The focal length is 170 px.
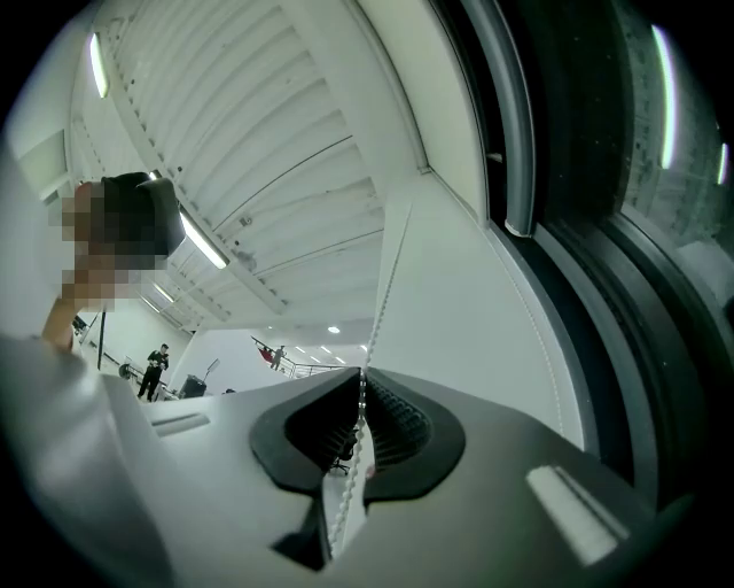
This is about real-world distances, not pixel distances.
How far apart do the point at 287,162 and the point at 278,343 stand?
4543 mm

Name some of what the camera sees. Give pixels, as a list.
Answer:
- bead chain [362,396]

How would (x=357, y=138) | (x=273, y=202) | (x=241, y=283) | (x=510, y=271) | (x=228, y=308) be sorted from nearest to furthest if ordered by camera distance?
(x=510, y=271)
(x=357, y=138)
(x=273, y=202)
(x=241, y=283)
(x=228, y=308)

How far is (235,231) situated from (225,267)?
0.38 meters

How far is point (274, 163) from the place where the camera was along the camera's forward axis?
3.247 ft

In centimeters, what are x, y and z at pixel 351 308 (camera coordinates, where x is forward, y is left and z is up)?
(187.4, 17.2, -21.0)

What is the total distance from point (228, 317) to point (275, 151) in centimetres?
322.3

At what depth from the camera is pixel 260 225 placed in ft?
4.61

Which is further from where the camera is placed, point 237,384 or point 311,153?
point 237,384

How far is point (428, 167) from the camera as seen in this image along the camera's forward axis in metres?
0.67

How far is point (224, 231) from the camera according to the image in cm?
147.7

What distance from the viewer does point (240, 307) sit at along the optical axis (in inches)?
103.13

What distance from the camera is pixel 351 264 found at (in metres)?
1.63

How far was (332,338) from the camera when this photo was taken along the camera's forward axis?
3851 millimetres

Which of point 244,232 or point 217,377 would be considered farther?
point 217,377

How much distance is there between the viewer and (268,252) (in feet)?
5.37

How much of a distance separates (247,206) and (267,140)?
61.9 cm

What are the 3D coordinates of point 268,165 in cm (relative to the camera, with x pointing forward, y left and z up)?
(100.2, 71.6, 89.7)
